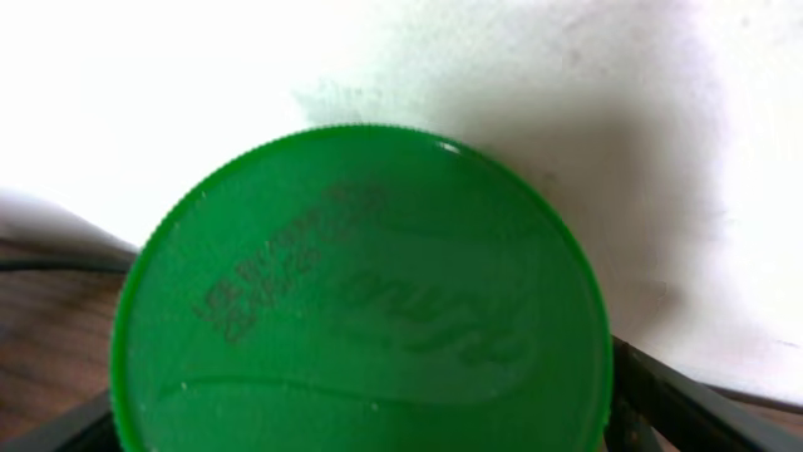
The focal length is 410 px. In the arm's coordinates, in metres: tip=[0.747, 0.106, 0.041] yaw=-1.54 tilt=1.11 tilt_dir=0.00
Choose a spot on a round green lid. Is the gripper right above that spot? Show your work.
Round green lid: pixel (364, 289)
Spot straight below the gripper: (396, 373)
Gap right in the image: about -0.008 m
Gap up in the image: about 0.003 m
Image right, in the arm's axes = (cos(yaw), sin(yaw)) = (cos(-1.54), sin(-1.54)) = (0.031, -1.000)
Image up, in the arm's axes = (-sin(yaw), cos(yaw)) = (1.000, 0.031)
Move = gap right * image right + gap up * image up = -0.008 * (0.031, -1.000) + 0.003 * (1.000, 0.031) = (0.003, 0.008) m
New position = tip + move = (0.747, 0.106) + (0.003, 0.008) = (0.750, 0.114) m
Length of the move = sqrt(0.003^2 + 0.008^2) = 0.009 m
Lined up (within 0.02 m)? 0.009 < 0.02, so yes
